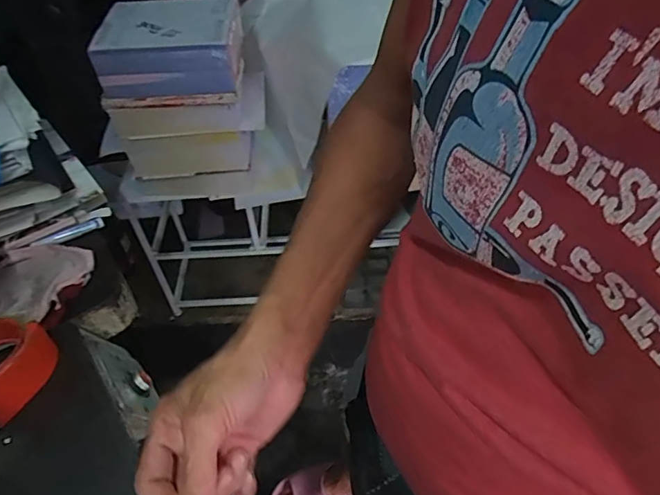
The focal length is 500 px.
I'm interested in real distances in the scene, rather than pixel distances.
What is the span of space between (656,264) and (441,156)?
0.362 feet

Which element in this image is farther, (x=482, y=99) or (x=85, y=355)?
(x=85, y=355)

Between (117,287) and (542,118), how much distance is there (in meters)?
0.607

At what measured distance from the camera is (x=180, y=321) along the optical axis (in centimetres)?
169.3

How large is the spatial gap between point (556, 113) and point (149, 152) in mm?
1136

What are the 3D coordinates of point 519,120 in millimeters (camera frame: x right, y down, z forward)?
(77, -52, 202)

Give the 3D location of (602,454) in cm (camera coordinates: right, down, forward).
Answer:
(12.8, 9.7, 23.8)

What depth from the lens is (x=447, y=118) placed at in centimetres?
24.1

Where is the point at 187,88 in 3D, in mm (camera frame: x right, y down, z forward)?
(-309, -345, 1060)

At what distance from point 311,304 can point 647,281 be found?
0.224m

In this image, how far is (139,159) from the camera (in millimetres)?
1192

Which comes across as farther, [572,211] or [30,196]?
[30,196]

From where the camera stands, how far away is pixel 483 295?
28.5cm

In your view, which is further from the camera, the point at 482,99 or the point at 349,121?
the point at 349,121

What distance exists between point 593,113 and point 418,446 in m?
0.235

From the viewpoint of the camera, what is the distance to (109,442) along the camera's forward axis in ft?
1.718

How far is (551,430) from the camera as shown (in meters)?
0.258

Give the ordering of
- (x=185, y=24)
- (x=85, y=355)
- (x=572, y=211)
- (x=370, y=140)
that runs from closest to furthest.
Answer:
(x=572, y=211), (x=370, y=140), (x=85, y=355), (x=185, y=24)

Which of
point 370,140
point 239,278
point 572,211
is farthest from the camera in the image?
point 239,278

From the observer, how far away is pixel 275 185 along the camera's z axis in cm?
126.5

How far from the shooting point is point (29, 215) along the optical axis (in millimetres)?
687

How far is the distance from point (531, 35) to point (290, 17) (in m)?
1.198

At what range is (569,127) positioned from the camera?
185mm
